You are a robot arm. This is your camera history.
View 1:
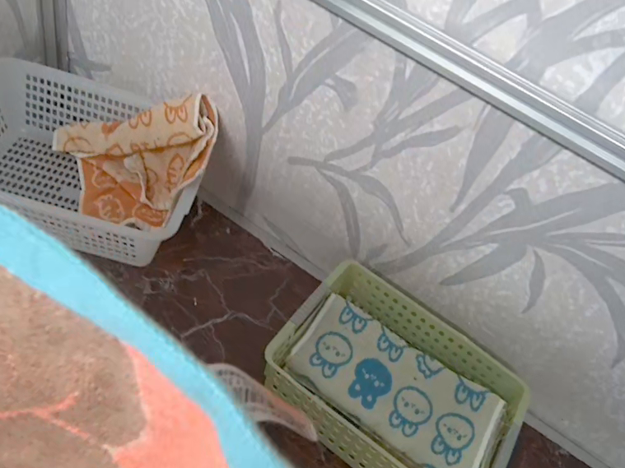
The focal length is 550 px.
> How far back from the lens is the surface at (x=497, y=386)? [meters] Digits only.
0.739
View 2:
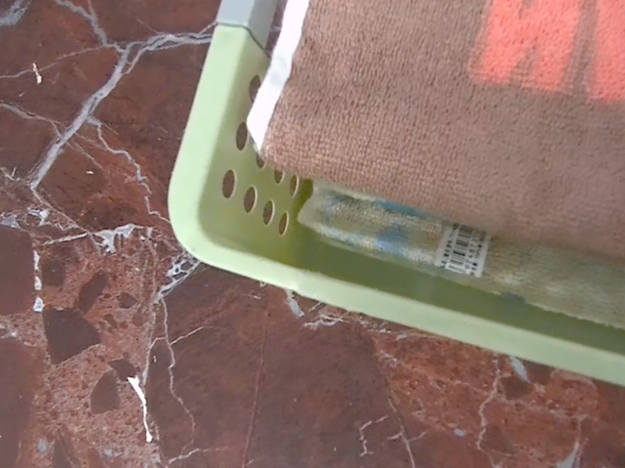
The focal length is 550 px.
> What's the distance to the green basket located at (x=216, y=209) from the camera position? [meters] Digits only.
0.166
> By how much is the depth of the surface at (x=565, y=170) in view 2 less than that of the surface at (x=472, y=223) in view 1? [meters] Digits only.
0.570
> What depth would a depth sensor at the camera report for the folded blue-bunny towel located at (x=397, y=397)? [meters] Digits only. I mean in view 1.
0.700
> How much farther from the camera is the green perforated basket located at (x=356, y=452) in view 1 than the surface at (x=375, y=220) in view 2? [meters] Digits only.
0.440
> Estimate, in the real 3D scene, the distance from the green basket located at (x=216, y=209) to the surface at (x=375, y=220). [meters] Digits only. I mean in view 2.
0.067
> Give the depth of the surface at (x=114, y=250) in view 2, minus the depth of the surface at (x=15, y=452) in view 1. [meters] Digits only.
0.105
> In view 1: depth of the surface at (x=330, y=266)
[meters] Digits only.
0.894
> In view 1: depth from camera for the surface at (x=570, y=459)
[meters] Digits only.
0.766
